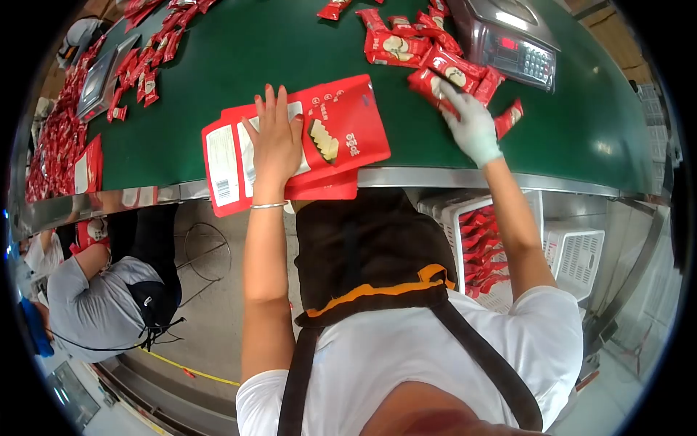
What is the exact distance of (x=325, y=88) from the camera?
365mm

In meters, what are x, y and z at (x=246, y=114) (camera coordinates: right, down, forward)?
(-0.208, -0.214, 0.391)

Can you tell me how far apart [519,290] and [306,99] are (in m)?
0.498

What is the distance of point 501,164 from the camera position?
12.49 inches

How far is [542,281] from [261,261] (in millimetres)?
452

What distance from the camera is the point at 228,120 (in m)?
0.389

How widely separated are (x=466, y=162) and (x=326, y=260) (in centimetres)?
36.7

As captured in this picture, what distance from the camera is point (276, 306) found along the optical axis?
31.7 centimetres

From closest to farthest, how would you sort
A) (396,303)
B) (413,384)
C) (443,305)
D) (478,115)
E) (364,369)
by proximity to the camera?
(413,384) < (364,369) < (443,305) < (396,303) < (478,115)

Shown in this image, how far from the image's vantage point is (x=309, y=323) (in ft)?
0.940

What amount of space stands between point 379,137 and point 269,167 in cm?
17.7

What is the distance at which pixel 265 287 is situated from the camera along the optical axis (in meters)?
0.328

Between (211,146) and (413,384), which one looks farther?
(211,146)

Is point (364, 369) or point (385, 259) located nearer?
point (364, 369)

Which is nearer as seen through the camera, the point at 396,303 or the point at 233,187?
the point at 396,303

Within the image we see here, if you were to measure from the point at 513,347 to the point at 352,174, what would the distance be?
36.9 centimetres

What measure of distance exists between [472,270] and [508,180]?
29.58 inches

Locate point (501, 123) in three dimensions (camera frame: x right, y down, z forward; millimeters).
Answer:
(340, -208, 370)

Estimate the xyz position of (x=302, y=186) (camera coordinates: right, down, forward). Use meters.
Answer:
(-0.084, -0.059, 0.409)

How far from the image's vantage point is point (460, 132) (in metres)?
0.339

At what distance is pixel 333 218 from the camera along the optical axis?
0.518 m

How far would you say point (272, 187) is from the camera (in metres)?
0.325

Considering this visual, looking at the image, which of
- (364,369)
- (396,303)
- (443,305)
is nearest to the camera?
(364,369)
